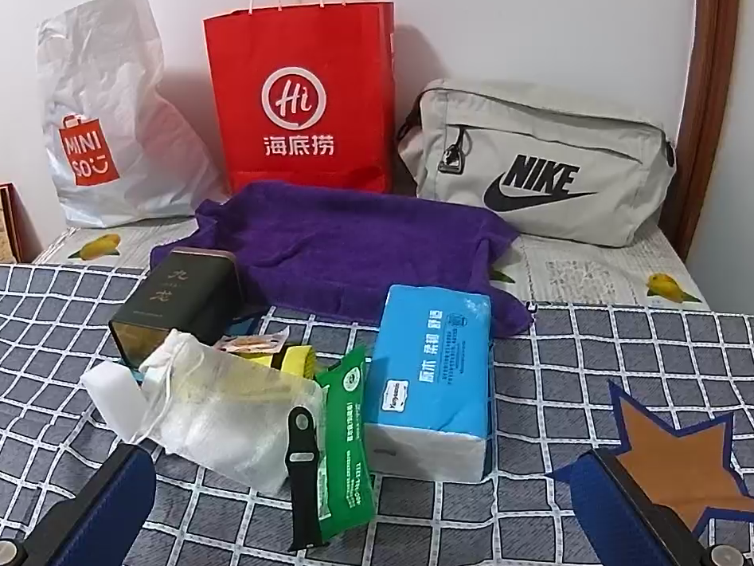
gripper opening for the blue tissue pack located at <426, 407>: 9 cm.
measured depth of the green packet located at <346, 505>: 28 cm.
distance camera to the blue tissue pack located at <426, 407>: 31 cm.
